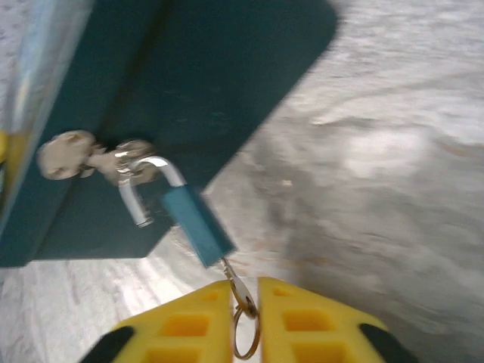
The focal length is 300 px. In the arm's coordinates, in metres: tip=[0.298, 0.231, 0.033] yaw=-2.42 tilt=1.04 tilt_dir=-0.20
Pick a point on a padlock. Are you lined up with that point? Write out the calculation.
Padlock: pixel (195, 223)
Where the gripper would land if lowered straight down: (246, 293)
Offset right in the image ≈ -0.002 m
Offset up in the image ≈ 0.020 m
Image right, in the arm's axes = (cos(yaw), sin(yaw)) = (cos(-2.42), sin(-2.42)) = (-0.751, -0.661)
Image up, in the arm's axes = (-sin(yaw), cos(yaw)) = (0.661, -0.751)
Move = offset right × image right + offset up × image up = -0.002 × (-0.751, -0.661) + 0.020 × (0.661, -0.751) = (0.015, -0.014) m
Goal = tip + move = (0.298, 0.231) + (0.015, -0.014) = (0.313, 0.217) m
Distance to move = √(0.015² + (-0.014)²) = 0.021 m
Lined up (within 0.02 m)? 0.021 ≥ 0.02, so no
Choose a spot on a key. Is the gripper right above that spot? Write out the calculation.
Key: pixel (235, 287)
Where the gripper would land if lowered straight down: (246, 293)
Offset right in the image ≈ 0.001 m
Offset up in the image ≈ 0.002 m
Image right, in the arm's axes = (cos(yaw), sin(yaw)) = (cos(-2.42), sin(-2.42)) = (-0.751, -0.661)
Image up, in the arm's axes = (-sin(yaw), cos(yaw)) = (0.661, -0.751)
Move = offset right × image right + offset up × image up = 0.001 × (-0.751, -0.661) + 0.002 × (0.661, -0.751) = (0.001, -0.002) m
Goal = tip + move = (0.298, 0.231) + (0.001, -0.002) = (0.299, 0.229) m
Distance to move = √(0.001² + (-0.002)²) = 0.002 m
Lined up (within 0.02 m)? 0.002 < 0.02, so yes
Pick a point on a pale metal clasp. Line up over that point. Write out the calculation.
Pale metal clasp: pixel (68, 153)
Where the gripper would land if lowered straight down: (246, 293)
Offset right in the image ≈ -0.028 m
Offset up in the image ≈ 0.044 m
Image right, in the arm's axes = (cos(yaw), sin(yaw)) = (cos(-2.42), sin(-2.42)) = (-0.751, -0.661)
Image up, in the arm's axes = (-sin(yaw), cos(yaw)) = (0.661, -0.751)
Move = offset right × image right + offset up × image up = -0.028 × (-0.751, -0.661) + 0.044 × (0.661, -0.751) = (0.050, -0.015) m
Goal = tip + move = (0.298, 0.231) + (0.050, -0.015) = (0.348, 0.216) m
Distance to move = √(0.050² + (-0.015)²) = 0.052 m
Lined up already (within 0.02 m)? 0.052 ≥ 0.02, so no
